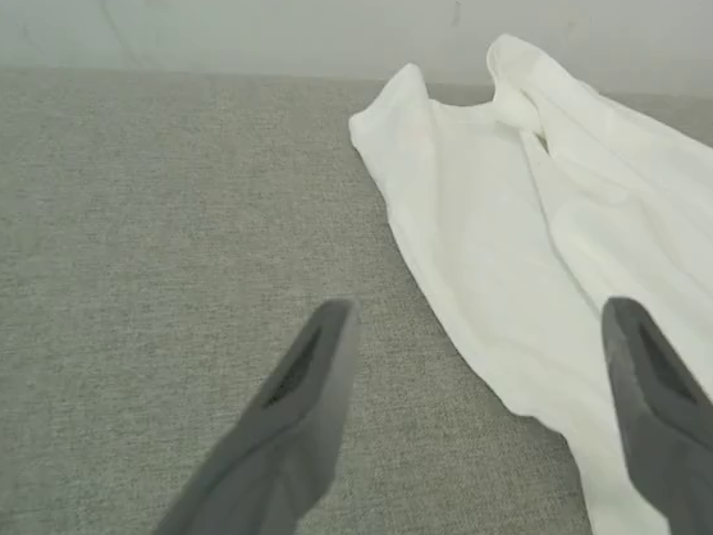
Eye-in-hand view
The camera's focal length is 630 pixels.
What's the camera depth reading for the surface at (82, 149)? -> approximately 31.0 cm
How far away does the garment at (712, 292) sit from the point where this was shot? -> approximately 24.7 cm
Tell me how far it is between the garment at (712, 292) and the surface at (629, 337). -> approximately 19.7 cm
